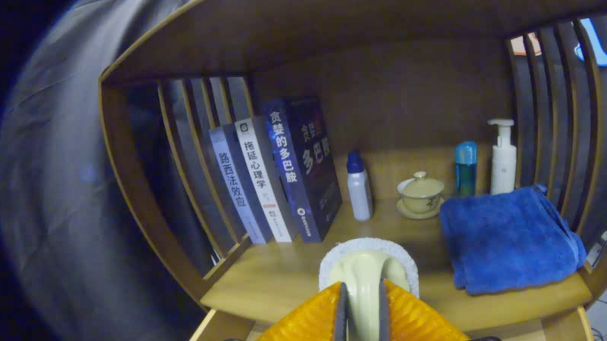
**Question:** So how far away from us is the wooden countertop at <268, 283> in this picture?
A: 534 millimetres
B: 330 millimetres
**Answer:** B

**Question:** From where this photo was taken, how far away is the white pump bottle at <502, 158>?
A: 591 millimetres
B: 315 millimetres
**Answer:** B

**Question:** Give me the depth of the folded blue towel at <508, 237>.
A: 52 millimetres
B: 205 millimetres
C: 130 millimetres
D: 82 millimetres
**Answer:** B

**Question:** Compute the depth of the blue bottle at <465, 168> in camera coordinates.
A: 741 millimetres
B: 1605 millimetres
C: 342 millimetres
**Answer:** C

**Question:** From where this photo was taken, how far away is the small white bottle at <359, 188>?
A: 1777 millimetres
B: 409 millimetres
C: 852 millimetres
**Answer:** B

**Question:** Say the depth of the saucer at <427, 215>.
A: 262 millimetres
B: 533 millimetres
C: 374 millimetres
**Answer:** C

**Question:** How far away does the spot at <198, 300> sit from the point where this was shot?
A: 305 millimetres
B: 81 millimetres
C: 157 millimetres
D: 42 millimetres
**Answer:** A

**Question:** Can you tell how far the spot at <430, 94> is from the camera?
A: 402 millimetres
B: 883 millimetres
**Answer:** A

